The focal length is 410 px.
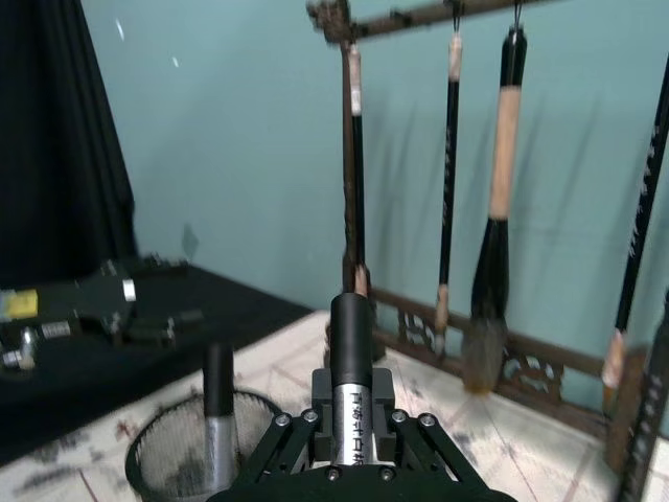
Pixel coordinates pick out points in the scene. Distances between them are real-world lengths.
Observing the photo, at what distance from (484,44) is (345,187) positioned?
18.1 cm

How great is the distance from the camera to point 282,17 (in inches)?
20.31

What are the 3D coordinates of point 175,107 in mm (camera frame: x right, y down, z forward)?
(-276, -253, 719)

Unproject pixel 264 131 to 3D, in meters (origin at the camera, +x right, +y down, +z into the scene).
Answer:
(-0.097, -0.172, 0.592)

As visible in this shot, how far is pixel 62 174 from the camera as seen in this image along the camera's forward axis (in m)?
0.878

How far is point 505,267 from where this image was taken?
28.3cm

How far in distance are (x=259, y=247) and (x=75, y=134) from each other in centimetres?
48.9

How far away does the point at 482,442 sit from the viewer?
13.50 inches

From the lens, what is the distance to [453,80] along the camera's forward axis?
279mm

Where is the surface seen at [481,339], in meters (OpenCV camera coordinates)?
(0.106, 0.063, 0.293)

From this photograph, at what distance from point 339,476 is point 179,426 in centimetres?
19.5

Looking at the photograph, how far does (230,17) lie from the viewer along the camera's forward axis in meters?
0.574

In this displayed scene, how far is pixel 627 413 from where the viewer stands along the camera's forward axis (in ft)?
0.836

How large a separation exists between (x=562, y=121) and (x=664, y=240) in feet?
0.403

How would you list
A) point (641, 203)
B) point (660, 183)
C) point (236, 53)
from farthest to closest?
point (236, 53) → point (660, 183) → point (641, 203)

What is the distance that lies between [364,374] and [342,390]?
0.010 metres

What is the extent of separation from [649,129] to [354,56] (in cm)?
23.2

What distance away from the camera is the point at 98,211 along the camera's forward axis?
868mm

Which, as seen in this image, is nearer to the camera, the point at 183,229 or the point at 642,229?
the point at 642,229

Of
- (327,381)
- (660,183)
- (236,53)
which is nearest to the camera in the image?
(327,381)

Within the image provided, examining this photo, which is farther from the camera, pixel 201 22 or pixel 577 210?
pixel 201 22

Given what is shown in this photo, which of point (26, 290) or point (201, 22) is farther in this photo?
point (201, 22)

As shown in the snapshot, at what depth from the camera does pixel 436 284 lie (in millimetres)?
468
